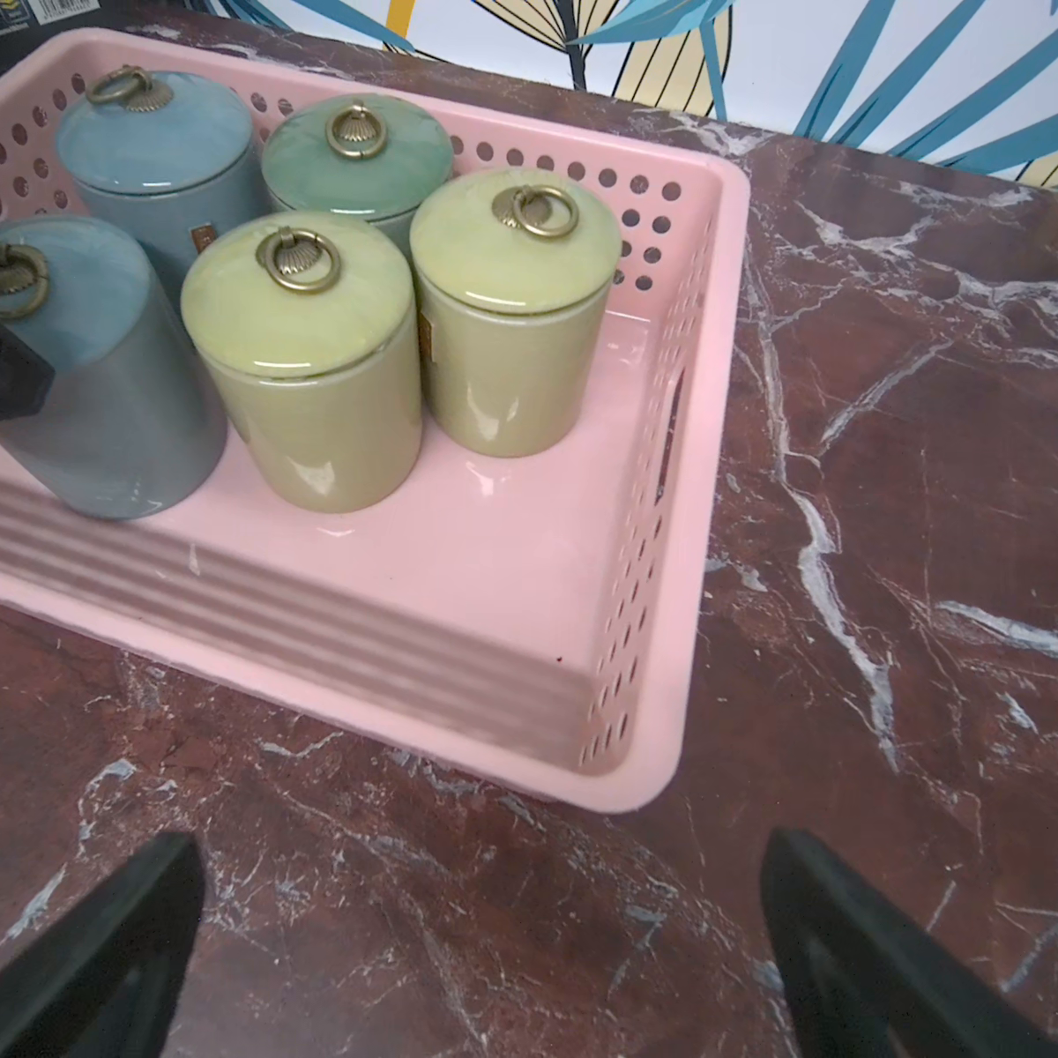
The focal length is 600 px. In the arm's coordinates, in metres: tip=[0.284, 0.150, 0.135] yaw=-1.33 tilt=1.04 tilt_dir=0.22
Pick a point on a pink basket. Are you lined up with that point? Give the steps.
Pink basket: pixel (473, 588)
Where the gripper would land if it went straight down: (467, 898)
Offset right in the image ≈ 0.000 m
Offset up in the image ≈ 0.105 m
Image right, in the arm's axes = (cos(yaw), sin(yaw)) = (cos(-1.33), sin(-1.33)) = (0.238, -0.971)
Image up, in the arm's axes = (-sin(yaw), cos(yaw)) = (0.971, 0.238)
Move = offset right · image right + offset up · image up = 0.000 · (0.238, -0.971) + 0.105 · (0.971, 0.238) = (0.102, 0.025) m
New position = tip + move = (0.284, 0.150) + (0.102, 0.025) = (0.386, 0.175) m
Distance to move = √(0.102² + 0.025²) = 0.105 m
Lined up (within 0.02 m)? 0.105 ≥ 0.02, so no
